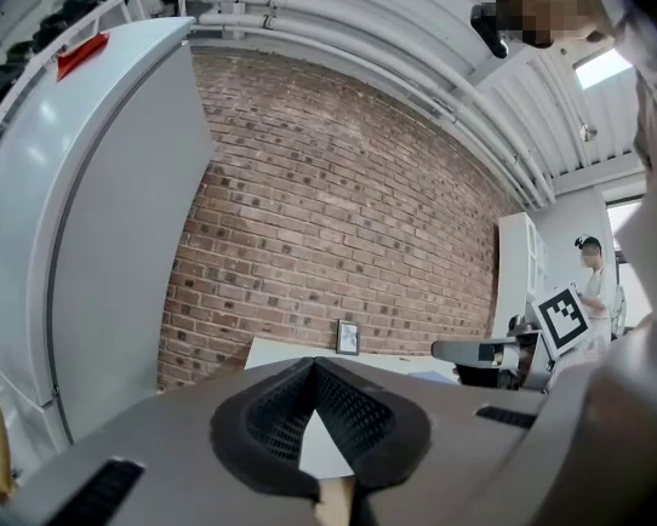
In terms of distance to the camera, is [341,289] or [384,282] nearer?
[341,289]

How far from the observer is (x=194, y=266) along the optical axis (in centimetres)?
64.5

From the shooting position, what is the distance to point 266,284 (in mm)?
738

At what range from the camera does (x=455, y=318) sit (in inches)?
43.14

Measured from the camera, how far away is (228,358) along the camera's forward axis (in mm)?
654

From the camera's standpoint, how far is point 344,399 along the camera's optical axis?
0.249 feet

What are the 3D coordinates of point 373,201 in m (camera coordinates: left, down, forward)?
(-0.244, -0.326, 0.948)

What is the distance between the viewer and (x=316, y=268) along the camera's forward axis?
816 mm

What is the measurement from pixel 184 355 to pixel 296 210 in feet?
2.679

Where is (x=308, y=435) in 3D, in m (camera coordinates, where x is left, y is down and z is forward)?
(0.030, 0.322, 0.261)

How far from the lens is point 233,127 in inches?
29.05

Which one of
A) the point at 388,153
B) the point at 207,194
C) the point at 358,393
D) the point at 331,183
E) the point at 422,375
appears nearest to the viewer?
the point at 358,393

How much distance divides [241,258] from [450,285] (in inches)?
48.53

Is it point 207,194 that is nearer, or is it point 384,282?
point 207,194

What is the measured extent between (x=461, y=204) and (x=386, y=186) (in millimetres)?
717

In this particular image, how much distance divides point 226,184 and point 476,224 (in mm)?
1741

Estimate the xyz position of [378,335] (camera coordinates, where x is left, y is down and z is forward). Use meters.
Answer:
(-0.262, 0.367, 0.891)

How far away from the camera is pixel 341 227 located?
0.872 m

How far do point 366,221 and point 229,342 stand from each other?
856mm

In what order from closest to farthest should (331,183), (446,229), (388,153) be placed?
(331,183), (388,153), (446,229)

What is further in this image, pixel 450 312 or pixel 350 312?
pixel 450 312

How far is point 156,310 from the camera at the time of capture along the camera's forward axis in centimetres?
48.6

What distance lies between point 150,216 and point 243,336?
56.2cm
